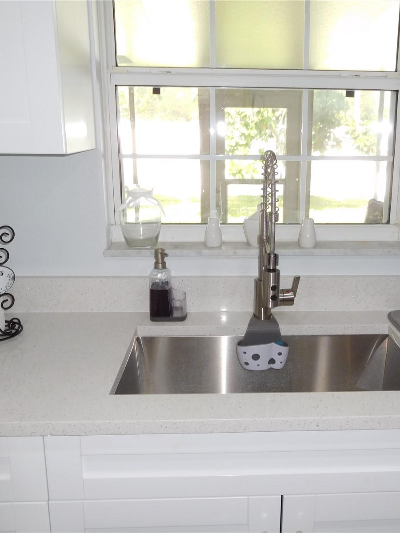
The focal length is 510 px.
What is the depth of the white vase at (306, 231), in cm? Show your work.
Endpoints: (307, 217), (307, 248)
Physical size ≈ 9.4 cm
Size in the image = 248 − 217 = 31 px
Depth = focal length × physical size ÷ size in the image = 510 × 9.4 ÷ 31 = 154.6 cm
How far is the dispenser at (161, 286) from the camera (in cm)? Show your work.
Endpoints: (163, 248), (164, 321)
Physical size ≈ 20.8 cm
Size in the image = √((164 − 163)² + (321 − 248)²) = 73 px
Depth = focal length × physical size ÷ size in the image = 510 × 20.8 ÷ 73 = 145.3 cm
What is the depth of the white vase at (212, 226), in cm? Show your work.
Endpoints: (213, 210), (213, 248)
Physical size ≈ 11.4 cm
Size in the image = 248 − 210 = 38 px
Depth = focal length × physical size ÷ size in the image = 510 × 11.4 ÷ 38 = 153.0 cm
